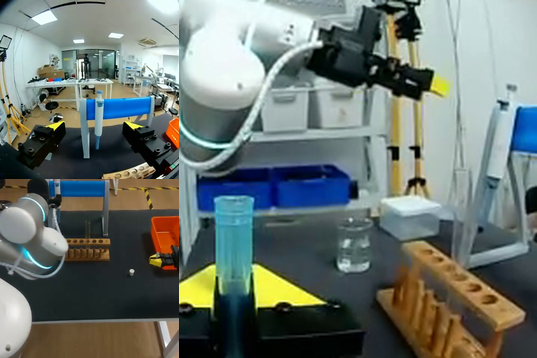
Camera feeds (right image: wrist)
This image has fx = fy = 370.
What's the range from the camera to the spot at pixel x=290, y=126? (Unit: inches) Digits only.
76.4
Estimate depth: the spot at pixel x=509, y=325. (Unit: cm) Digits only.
30.2
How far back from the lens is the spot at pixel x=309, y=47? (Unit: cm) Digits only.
43.9
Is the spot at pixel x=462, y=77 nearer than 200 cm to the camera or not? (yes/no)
No
